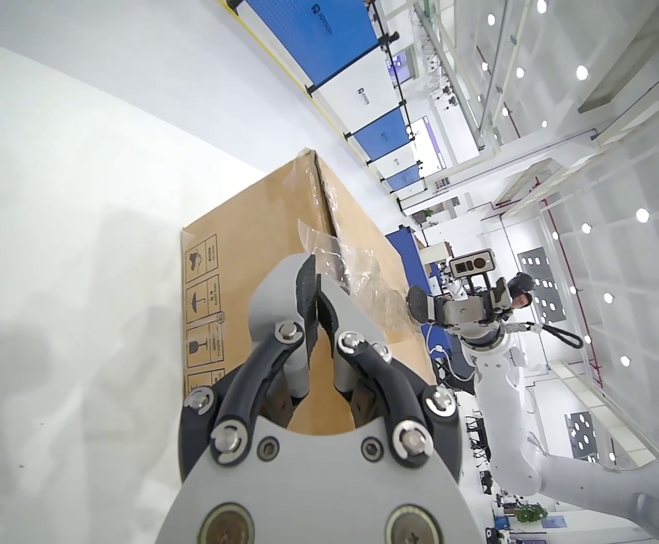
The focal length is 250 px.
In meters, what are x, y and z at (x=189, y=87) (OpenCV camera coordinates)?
(-0.737, -1.074, 1.325)

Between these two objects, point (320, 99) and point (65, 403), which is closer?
point (65, 403)

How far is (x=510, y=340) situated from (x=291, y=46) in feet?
11.878

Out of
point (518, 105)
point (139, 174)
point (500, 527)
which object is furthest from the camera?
point (518, 105)

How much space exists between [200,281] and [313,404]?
0.134m

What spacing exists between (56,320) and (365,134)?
5.096m

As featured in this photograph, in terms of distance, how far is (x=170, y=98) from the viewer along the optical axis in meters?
1.181

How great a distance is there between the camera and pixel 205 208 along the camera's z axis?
286 mm

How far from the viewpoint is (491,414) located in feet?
1.442

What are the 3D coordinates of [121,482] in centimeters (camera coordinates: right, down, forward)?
(-12.9, 13.3, 14.6)

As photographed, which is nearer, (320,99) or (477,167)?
(320,99)

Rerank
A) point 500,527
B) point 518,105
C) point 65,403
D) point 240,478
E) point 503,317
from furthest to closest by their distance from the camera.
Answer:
point 518,105, point 500,527, point 503,317, point 65,403, point 240,478

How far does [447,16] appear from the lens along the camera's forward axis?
509.2 cm

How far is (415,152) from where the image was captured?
16.870 feet

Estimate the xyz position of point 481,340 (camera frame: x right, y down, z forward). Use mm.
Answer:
(257, 99, 384)

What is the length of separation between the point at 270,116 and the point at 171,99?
1.117 meters

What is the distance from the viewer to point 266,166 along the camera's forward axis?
6.024 ft

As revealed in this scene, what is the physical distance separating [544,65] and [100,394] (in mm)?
6928

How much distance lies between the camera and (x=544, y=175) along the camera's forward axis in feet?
18.139

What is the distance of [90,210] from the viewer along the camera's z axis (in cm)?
18.0

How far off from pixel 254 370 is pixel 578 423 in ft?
28.745

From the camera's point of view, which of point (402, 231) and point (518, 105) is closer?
point (402, 231)

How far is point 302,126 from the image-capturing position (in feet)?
9.004
